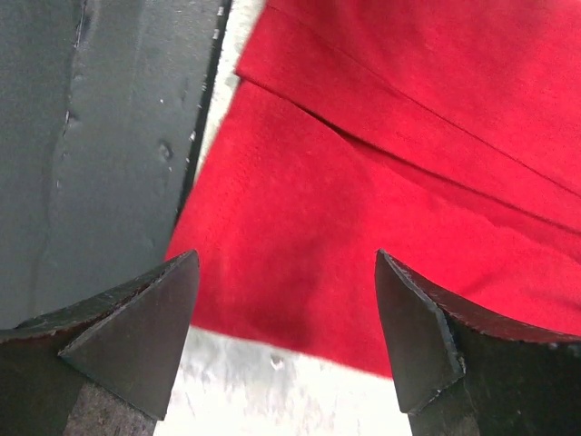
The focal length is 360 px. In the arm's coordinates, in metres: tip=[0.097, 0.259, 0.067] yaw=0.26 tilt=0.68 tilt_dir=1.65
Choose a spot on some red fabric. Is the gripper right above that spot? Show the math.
Red fabric: at (406, 127)
Spot straight below the gripper: (276, 230)
Error right in the image ≈ 0.074 m
Error up in the image ≈ 0.056 m
Image right, in the arm's axes = (cos(yaw), sin(yaw)) = (cos(0.26), sin(0.26)) = (0.966, 0.257)
Image up, in the arm's axes = (-sin(yaw), cos(yaw)) = (-0.257, 0.966)
Move = error right × image right + error up × image up = 0.074 × (0.966, 0.257) + 0.056 × (-0.257, 0.966) = (0.057, 0.073) m
Target = tip + move = (0.097, 0.259) + (0.057, 0.073) = (0.154, 0.332) m
Length of the move = √(0.057² + 0.073²) = 0.093 m
Lined up (within 0.02 m)? 0.093 ≥ 0.02, so no
